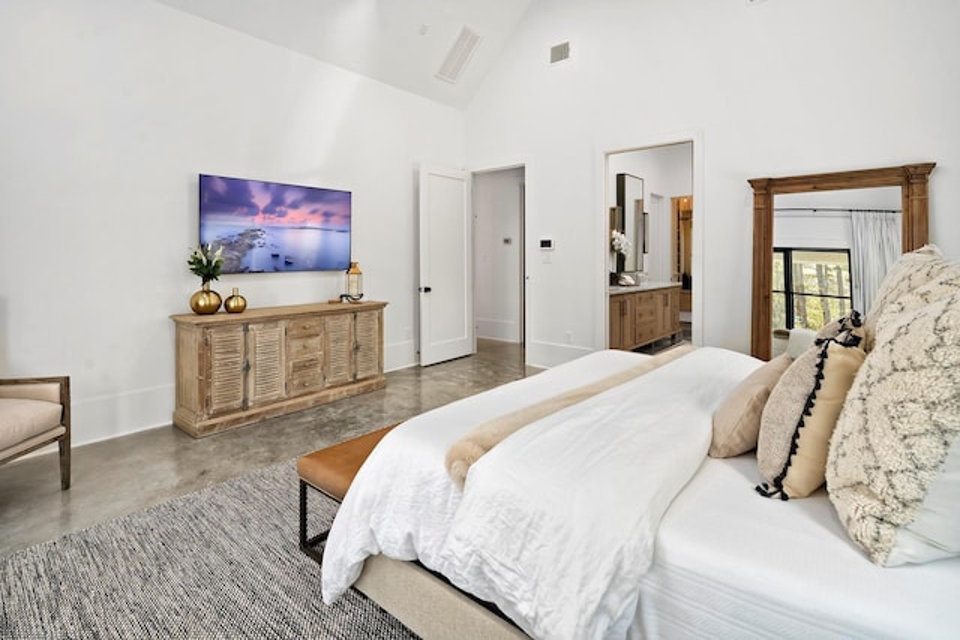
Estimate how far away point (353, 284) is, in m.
5.04
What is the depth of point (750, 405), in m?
1.53
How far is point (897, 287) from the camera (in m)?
1.63
